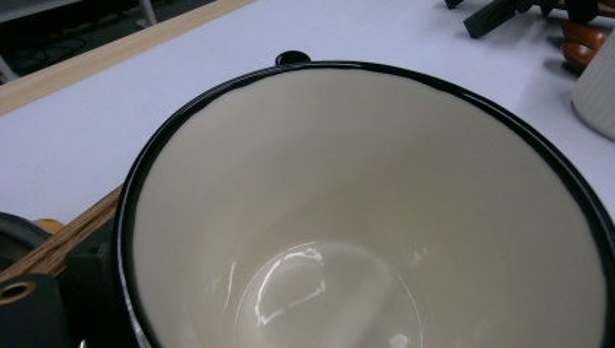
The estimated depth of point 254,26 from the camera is 330 mm.
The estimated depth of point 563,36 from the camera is 321 mm.
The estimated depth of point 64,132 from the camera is 214 mm.
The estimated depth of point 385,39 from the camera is 314 mm.
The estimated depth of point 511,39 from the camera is 316 mm.
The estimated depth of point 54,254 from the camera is 92 mm.
